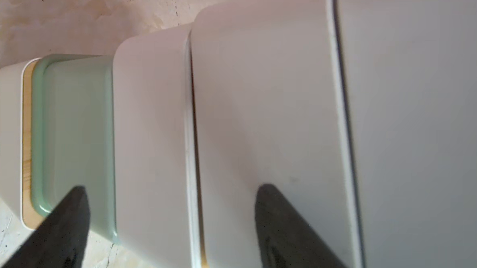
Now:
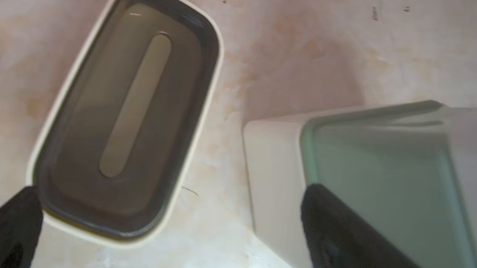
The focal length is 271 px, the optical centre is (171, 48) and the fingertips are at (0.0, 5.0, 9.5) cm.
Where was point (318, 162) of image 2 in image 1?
[45, 97]
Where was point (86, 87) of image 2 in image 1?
out of view
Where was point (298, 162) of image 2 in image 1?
[22, 99]
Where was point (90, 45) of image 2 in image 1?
out of view
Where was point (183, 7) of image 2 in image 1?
out of view
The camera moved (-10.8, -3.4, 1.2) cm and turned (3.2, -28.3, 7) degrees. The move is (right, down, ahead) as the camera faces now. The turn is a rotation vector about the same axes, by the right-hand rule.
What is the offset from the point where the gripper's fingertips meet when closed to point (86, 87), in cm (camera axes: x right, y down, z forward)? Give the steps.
Same point in image 1: out of view, so can't triangulate
Estimated depth ~ 21.7 cm
Right of the camera ~ -6.8 cm
Down from the camera ~ 2.9 cm
Offset = (right, down, depth) - fingertips = (-6.8, 2.9, 21.7) - (0.0, 5.0, 9.5) = (-6.8, -2.1, 12.2) cm
Would the fingertips close on that exact spot? no
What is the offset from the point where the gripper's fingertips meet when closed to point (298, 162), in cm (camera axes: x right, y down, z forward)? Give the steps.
Same point in image 1: (22, 99)
Lens distortion: small
Without the rotation = (22, 99) rotated by (-3.2, 28.3, -7) degrees = (175, 116)
Shift in x = 175 - 298 = -123 px
Pixels from centre = 175 - 171 = 4 px
Depth = (focal length * move right - pixels from centre * move ahead) / shift = (271 * (-10.8) - 4 * 1.2) / (-123) = (-2926.8 - 4.8) / (-123) = -2931.6 / (-123) = 23.8 cm
Right of the camera ~ 11.2 cm
Down from the camera ~ 9.4 cm
Offset = (right, down, depth) - fingertips = (11.2, 9.4, 23.8) - (0.0, 5.0, 9.5) = (11.2, 4.4, 14.3) cm
Would the fingertips close on that exact spot? no
